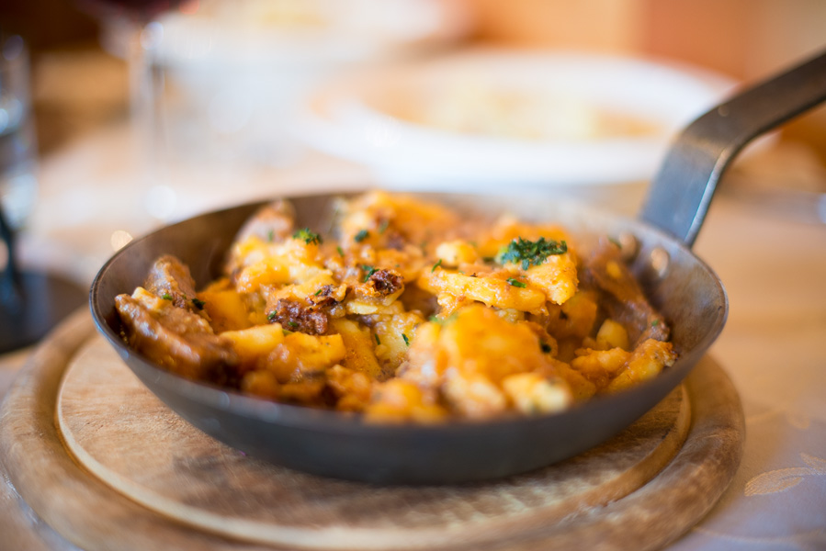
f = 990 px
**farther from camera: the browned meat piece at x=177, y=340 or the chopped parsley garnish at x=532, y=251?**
The chopped parsley garnish lies farther out.

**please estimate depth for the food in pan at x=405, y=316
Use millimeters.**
341 mm.

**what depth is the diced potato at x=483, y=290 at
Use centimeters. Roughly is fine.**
The depth is 33 cm.

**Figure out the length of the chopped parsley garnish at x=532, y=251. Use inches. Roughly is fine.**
Roughly 1 in at its longest.

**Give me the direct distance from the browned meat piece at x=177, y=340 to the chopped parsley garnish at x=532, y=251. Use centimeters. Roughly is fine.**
Roughly 12 cm in a straight line.

